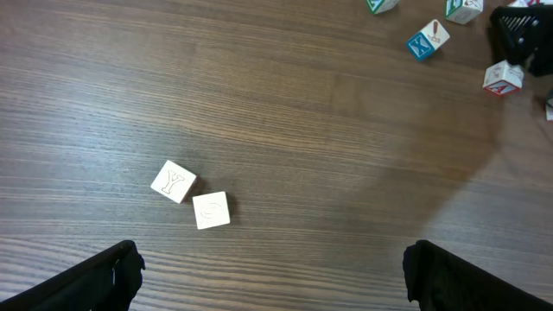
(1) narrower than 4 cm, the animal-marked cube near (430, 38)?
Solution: Yes.
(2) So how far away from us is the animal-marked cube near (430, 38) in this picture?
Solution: Around 33.1 cm.
